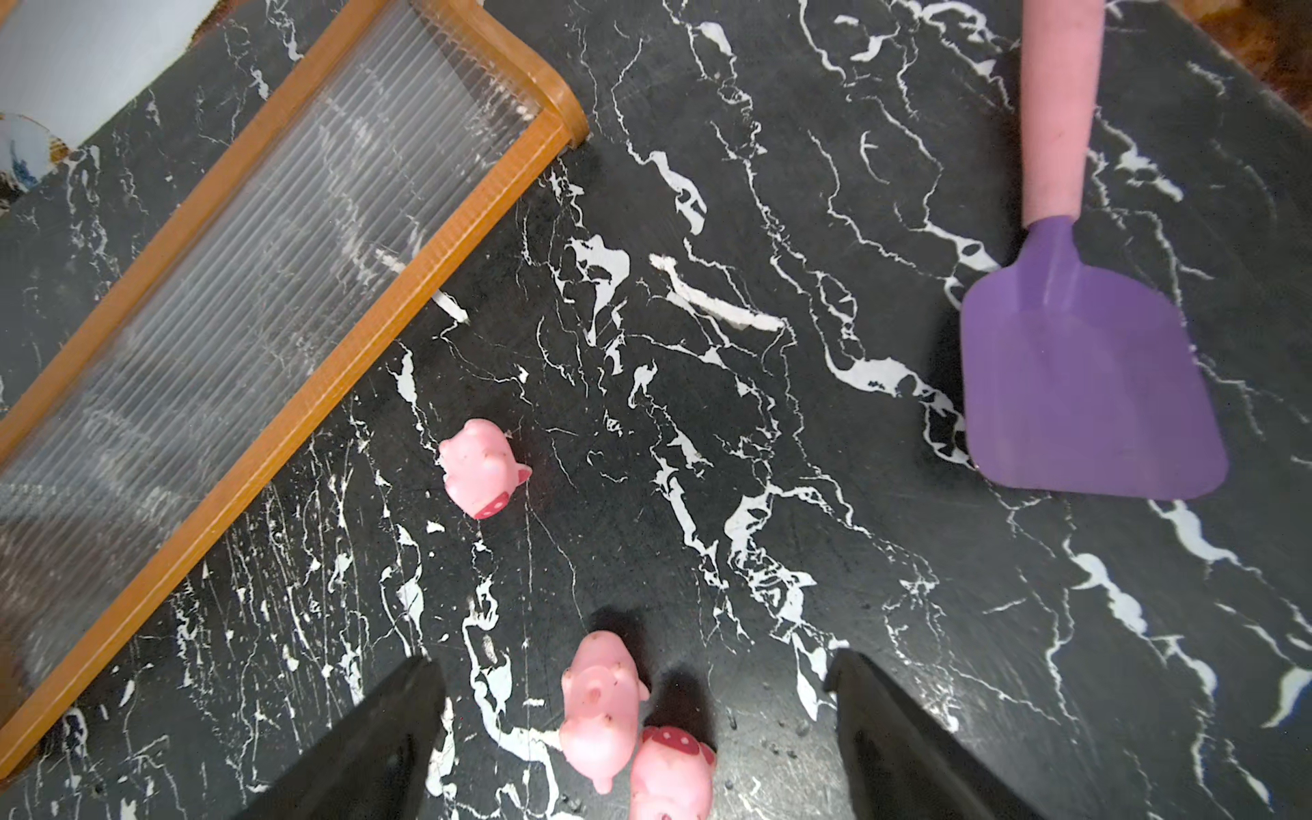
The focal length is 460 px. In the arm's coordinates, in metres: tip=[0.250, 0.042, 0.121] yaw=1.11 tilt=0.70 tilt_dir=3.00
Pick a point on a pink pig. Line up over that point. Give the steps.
Pink pig: pixel (475, 456)
Spot straight below the gripper: (705, 591)
Error right in the picture ≈ -0.100 m
Error up in the picture ≈ 0.054 m
Picture right, in the arm's axes = (cos(yaw), sin(yaw)) = (cos(1.11), sin(1.11)) = (0.445, 0.896)
Picture up, in the arm's axes = (-sin(yaw), cos(yaw)) = (-0.896, 0.445)
Move = error right × picture right + error up × picture up = -0.100 × (0.445, 0.896) + 0.054 × (-0.896, 0.445) = (-0.093, -0.066) m
Target = tip + move = (0.250, 0.042) + (-0.093, -0.066) = (0.157, -0.024) m
Distance to move = √((-0.093)² + (-0.066)²) = 0.114 m
Lined up before the move (within 0.02 m)? 0.114 ≥ 0.02, so no
